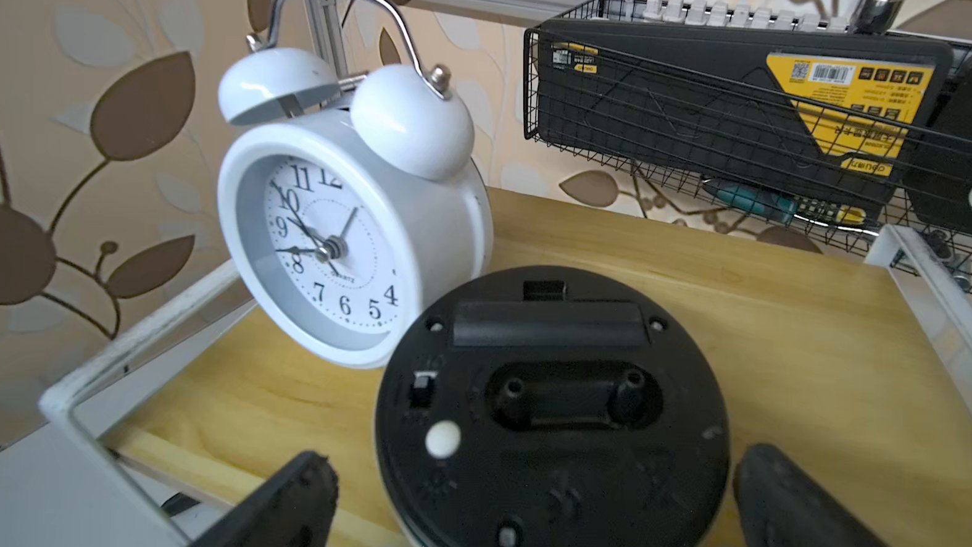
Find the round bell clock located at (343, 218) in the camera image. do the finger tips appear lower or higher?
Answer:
Lower
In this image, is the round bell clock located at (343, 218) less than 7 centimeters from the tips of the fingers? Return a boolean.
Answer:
False
